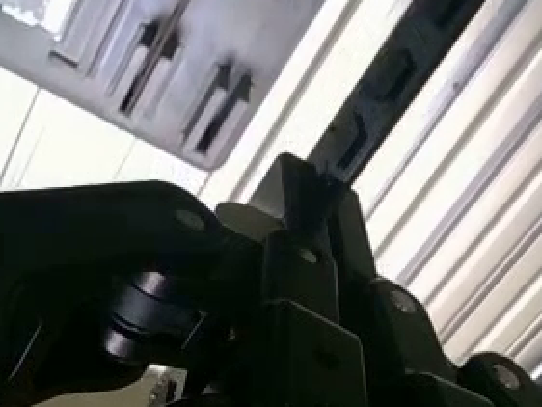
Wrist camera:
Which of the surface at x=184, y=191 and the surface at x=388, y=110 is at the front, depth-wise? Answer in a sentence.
Of the surface at x=184, y=191 and the surface at x=388, y=110, nearest the camera position is the surface at x=184, y=191.
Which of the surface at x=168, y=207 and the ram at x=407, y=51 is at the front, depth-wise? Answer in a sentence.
Of the surface at x=168, y=207 and the ram at x=407, y=51, nearest the camera position is the surface at x=168, y=207.
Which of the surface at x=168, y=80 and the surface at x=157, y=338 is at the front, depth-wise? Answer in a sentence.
Of the surface at x=168, y=80 and the surface at x=157, y=338, nearest the camera position is the surface at x=157, y=338.
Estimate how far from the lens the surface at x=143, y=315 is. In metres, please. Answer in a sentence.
The surface at x=143, y=315 lies at roughly 0.105 metres from the camera.
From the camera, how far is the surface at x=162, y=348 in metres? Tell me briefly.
The depth of the surface at x=162, y=348 is 0.107 metres.
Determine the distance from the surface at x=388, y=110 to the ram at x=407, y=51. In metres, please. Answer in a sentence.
In the real scene, the surface at x=388, y=110 and the ram at x=407, y=51 are separated by 0.012 metres, point to point.
